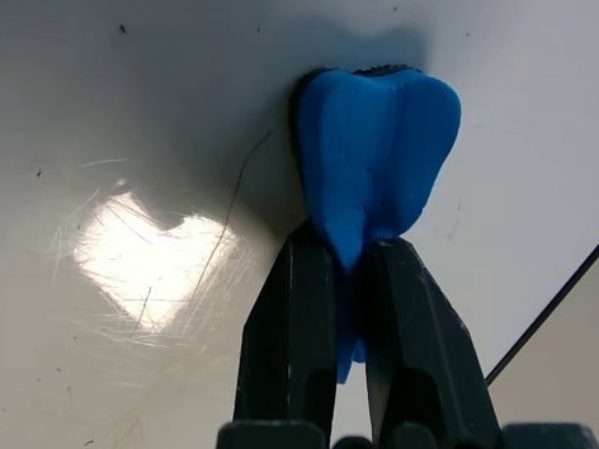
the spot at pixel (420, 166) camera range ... 10.8 cm.
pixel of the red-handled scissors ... No red-handled scissors in this image.
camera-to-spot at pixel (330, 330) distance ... 9.1 cm.
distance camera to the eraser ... 10.4 cm.
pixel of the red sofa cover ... Red sofa cover not found.
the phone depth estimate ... Phone not found.
